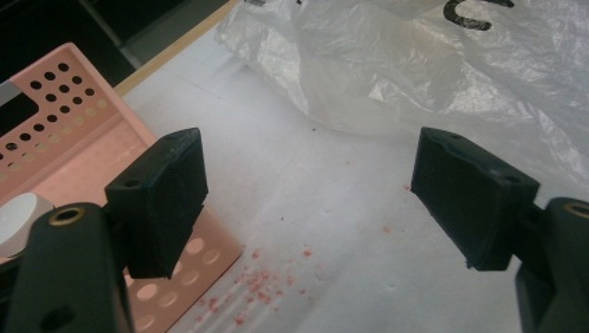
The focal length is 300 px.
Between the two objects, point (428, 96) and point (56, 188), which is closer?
point (428, 96)

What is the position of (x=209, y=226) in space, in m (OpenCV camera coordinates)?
(-0.042, 0.030, 0.149)

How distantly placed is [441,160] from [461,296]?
0.078 metres

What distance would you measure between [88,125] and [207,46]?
0.552ft

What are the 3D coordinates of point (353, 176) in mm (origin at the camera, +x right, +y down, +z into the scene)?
(38, 7, 189)

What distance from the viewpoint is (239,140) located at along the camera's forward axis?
9.71 inches

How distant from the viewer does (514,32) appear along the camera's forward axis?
21.7 cm

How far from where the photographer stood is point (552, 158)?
15.6cm

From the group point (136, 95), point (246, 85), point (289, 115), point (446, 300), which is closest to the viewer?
point (446, 300)

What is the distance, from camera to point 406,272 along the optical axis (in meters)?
0.146

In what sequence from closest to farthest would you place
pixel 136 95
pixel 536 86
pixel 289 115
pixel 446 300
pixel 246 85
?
pixel 446 300
pixel 536 86
pixel 289 115
pixel 246 85
pixel 136 95

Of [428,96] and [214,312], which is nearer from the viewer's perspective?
[214,312]

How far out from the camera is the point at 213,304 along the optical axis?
16.8 cm

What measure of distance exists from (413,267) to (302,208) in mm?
71

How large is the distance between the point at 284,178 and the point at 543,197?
0.143 m

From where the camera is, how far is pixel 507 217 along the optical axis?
0.073m

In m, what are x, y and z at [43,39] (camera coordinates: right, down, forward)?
(-1.049, -0.533, 1.254)

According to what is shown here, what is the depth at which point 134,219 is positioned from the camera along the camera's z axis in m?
0.072

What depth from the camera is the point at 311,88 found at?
0.250 meters

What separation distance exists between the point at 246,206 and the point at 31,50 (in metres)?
1.616

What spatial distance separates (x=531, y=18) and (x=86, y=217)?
0.969 ft

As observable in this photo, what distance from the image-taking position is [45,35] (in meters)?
1.250
